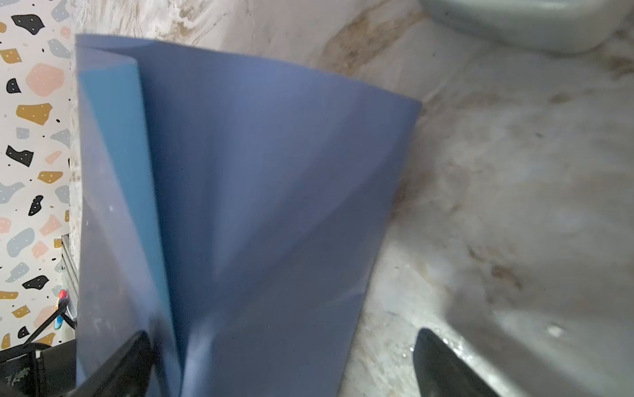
estimated depth of the surface at (64, 241) = 0.608 metres
measured depth of the surface at (546, 118) = 0.089 metres
the surface at (471, 178) depth estimate = 0.102 metres
the surface at (568, 331) distance from lens = 0.092 metres
range to the surface at (552, 314) = 0.094 metres
the surface at (449, 124) camera range = 0.105 metres
sensor-to-surface at (470, 150) distance = 0.102 metres
